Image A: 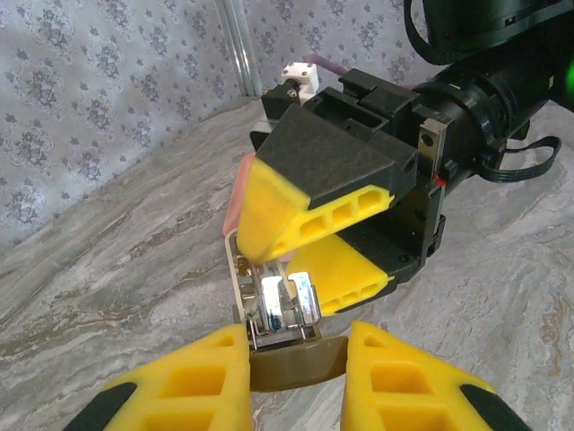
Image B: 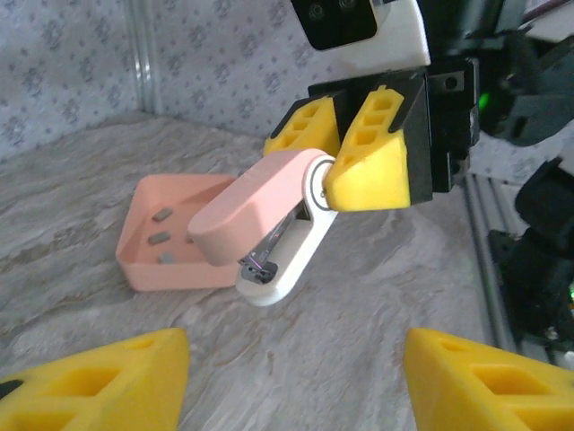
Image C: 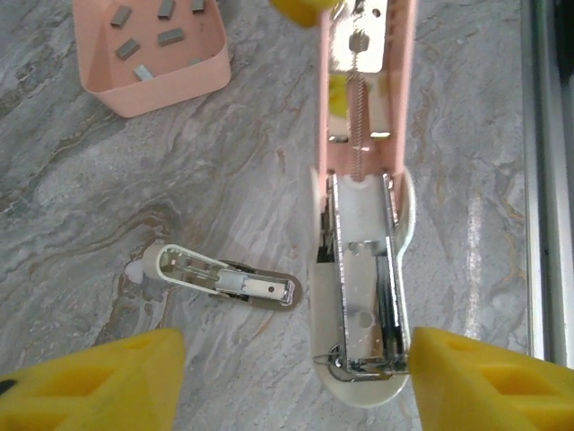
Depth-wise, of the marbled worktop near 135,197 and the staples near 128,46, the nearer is the marbled worktop.
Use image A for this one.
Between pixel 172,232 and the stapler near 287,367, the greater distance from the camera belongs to pixel 172,232.
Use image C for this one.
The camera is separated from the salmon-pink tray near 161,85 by 11.9 inches.
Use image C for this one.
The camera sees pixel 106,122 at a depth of 13.2 inches.
